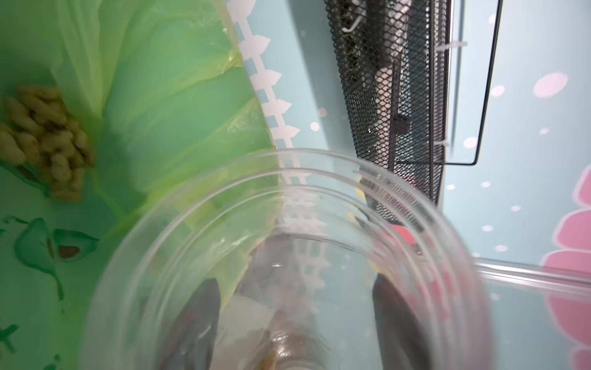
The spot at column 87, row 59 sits 17 cm from the camera.
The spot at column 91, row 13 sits 14 cm from the camera.
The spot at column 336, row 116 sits 45 cm from the camera.
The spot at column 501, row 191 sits 40 cm from the camera.
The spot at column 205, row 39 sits 17 cm from the camera.
